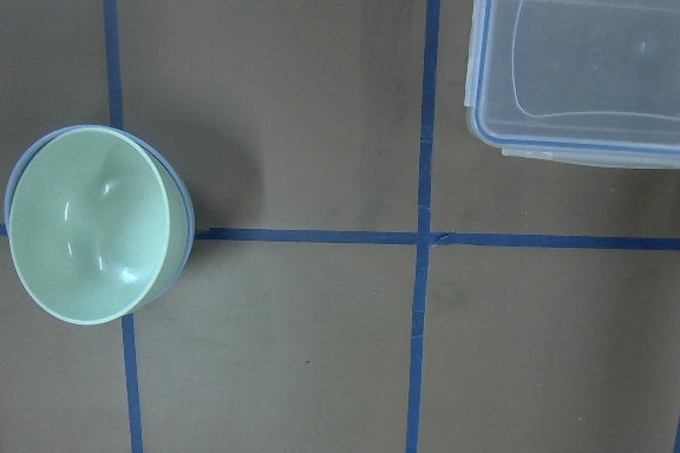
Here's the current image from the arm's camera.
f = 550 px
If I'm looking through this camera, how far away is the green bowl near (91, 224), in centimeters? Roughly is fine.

Roughly 43 cm.

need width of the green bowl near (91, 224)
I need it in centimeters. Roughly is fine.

Best guess: 13 cm.

